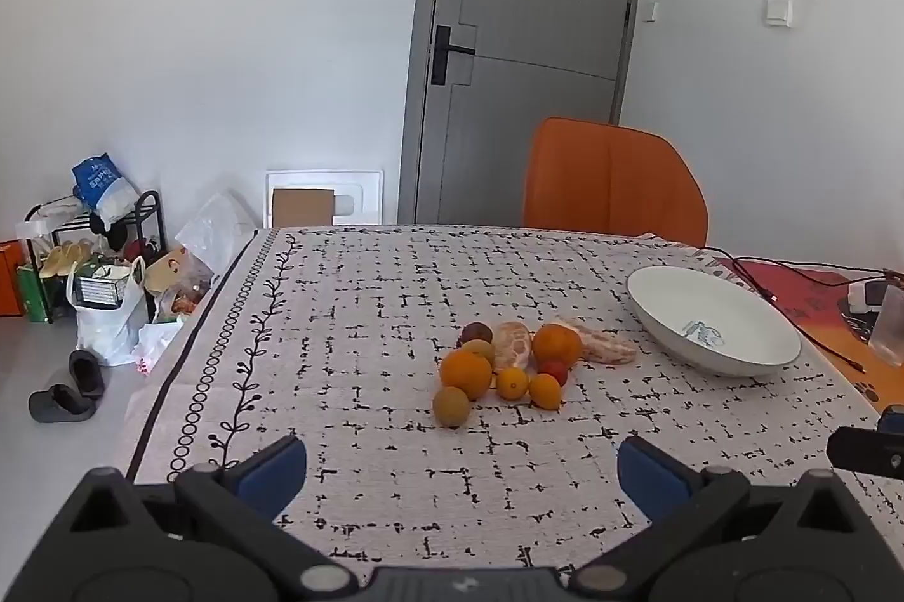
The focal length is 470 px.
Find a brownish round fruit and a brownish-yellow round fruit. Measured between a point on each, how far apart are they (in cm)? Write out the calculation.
Brownish round fruit: at (477, 330), depth ≈ 39.6 cm
Brownish-yellow round fruit: at (449, 401), depth ≈ 31.8 cm
Difference across the image ≈ 5.3 cm
Depth difference = 39.6 - 31.8 = 7.8 cm
Straight-line distance = sqrt(difference across the image^2 + depth difference^2) = sqrt(5.3^2 + 7.8^2) = 9.4 cm
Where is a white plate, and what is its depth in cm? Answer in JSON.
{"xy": [707, 321], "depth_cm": 49.3}
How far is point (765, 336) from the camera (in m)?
0.46
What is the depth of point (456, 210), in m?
1.89
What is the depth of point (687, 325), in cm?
48.1
